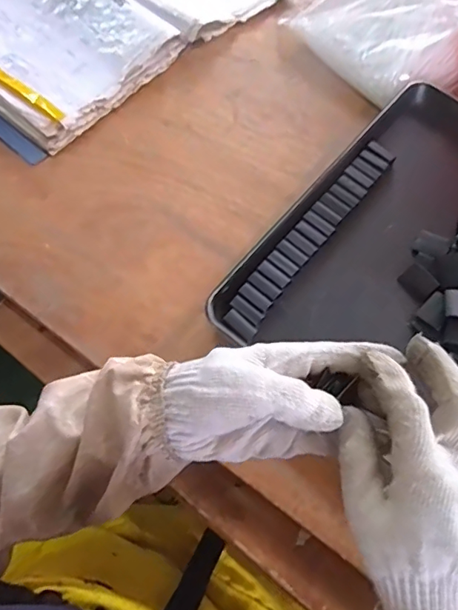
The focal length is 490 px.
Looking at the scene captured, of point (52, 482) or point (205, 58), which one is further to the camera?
point (205, 58)

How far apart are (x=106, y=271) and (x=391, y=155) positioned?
1.085 feet

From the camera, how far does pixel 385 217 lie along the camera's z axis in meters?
0.504

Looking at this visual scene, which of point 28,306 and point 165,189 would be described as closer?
point 28,306

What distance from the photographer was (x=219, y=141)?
0.543 m

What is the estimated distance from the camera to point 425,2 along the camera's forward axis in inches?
23.04

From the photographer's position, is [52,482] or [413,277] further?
[413,277]

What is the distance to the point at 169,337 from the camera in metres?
0.446

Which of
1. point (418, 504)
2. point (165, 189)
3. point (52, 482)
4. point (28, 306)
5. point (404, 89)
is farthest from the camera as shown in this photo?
point (404, 89)

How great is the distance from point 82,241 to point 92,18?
0.972 ft

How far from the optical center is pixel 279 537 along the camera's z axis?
0.403m

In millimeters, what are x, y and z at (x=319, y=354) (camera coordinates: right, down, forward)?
(59, 32, 321)

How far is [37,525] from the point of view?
0.330 meters

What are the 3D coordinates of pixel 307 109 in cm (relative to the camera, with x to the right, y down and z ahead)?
(9.3, -23.4, 57.8)

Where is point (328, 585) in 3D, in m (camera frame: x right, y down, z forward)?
(0.077, 0.216, 0.389)

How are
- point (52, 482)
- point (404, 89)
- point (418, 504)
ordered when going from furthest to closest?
point (404, 89) → point (52, 482) → point (418, 504)

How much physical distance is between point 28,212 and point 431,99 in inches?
18.24

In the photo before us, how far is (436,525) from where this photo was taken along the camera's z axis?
0.876ft

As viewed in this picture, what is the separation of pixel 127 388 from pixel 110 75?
15.46 inches

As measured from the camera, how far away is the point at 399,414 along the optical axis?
0.945 ft

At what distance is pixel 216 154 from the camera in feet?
1.752

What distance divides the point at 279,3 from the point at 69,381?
56.6cm

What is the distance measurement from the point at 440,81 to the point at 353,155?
6.95 inches
